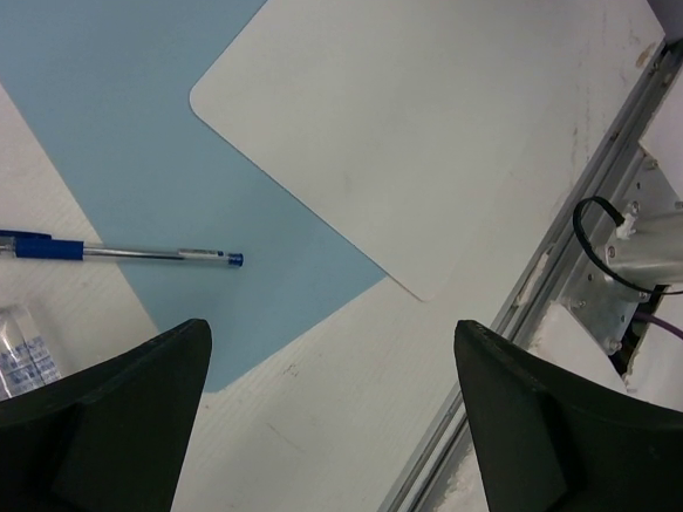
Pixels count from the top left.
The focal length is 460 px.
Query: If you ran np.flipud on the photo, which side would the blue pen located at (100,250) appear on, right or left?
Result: left
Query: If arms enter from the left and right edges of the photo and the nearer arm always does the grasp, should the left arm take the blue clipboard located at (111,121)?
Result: yes
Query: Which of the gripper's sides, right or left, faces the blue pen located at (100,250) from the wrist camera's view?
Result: left
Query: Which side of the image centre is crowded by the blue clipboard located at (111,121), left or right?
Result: left
